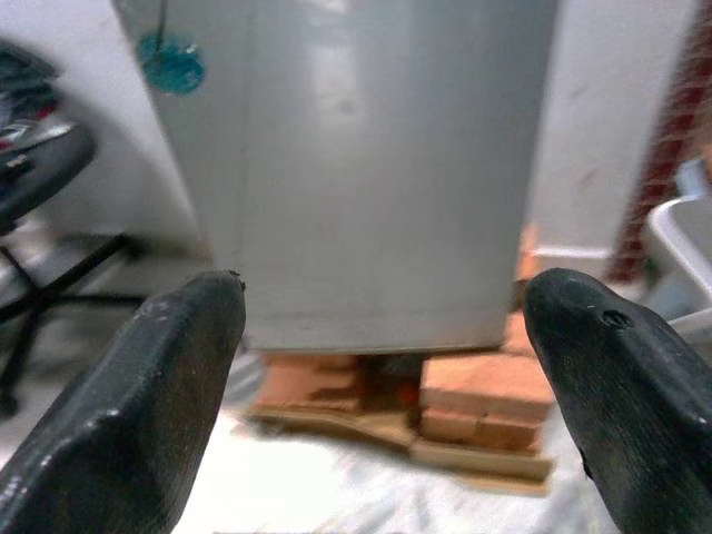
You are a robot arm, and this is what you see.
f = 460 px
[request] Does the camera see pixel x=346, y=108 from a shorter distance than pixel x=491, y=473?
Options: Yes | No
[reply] Yes
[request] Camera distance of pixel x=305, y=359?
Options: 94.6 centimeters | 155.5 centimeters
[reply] 94.6 centimeters
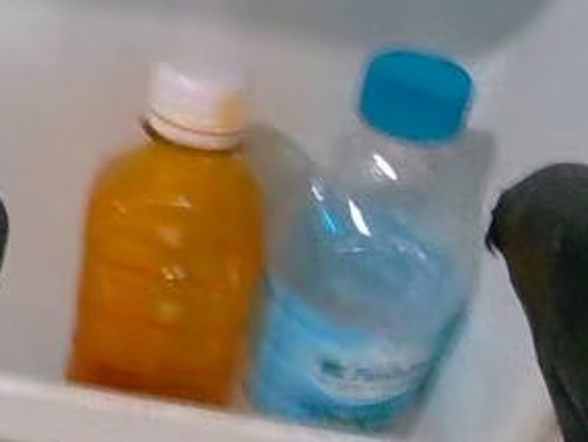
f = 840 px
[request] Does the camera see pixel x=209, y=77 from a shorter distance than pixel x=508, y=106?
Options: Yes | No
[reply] Yes
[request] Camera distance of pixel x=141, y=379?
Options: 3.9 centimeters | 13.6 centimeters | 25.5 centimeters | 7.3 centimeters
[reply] 25.5 centimeters
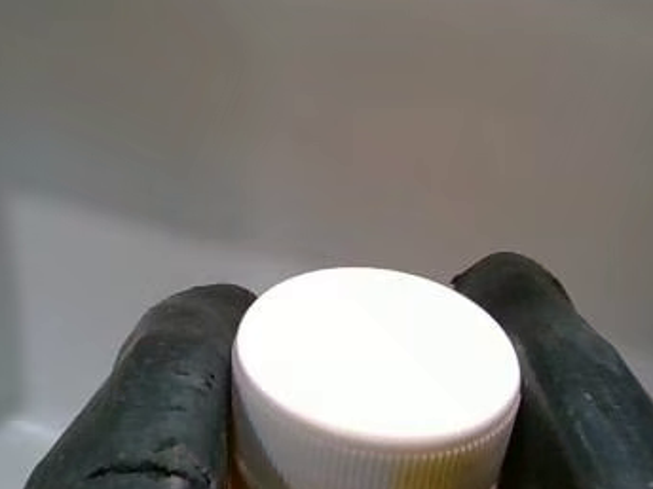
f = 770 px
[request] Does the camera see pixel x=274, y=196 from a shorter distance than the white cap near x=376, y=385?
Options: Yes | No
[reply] No
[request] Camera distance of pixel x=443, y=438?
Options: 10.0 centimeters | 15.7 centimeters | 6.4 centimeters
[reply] 6.4 centimeters
